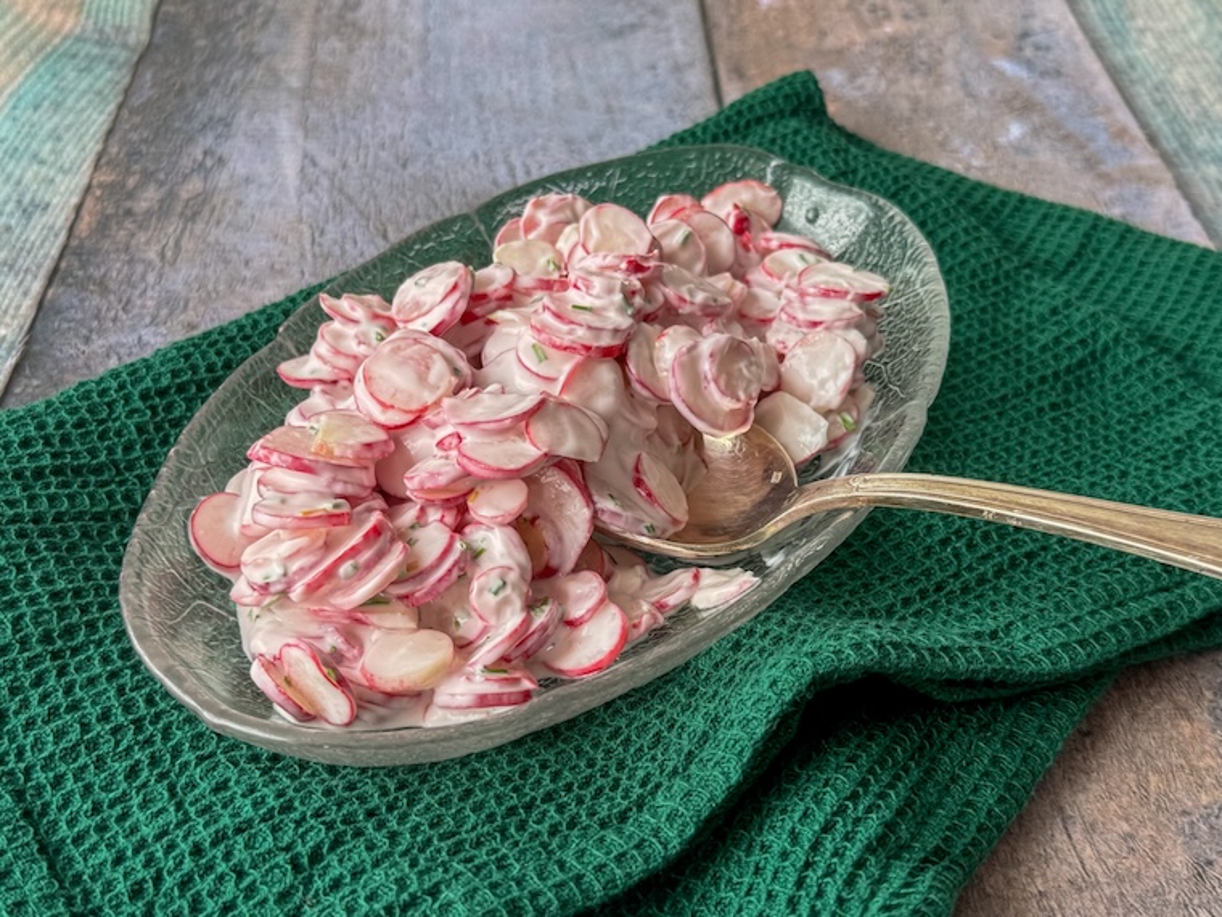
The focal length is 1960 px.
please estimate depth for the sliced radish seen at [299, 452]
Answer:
0.460 metres
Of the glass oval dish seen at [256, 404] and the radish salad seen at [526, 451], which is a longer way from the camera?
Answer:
the glass oval dish
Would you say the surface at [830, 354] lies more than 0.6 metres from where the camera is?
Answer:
no
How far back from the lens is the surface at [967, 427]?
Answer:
0.561 metres
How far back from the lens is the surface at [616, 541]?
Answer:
0.489 metres
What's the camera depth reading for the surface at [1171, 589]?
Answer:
0.504 metres
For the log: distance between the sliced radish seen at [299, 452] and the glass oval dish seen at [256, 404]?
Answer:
0.076 metres
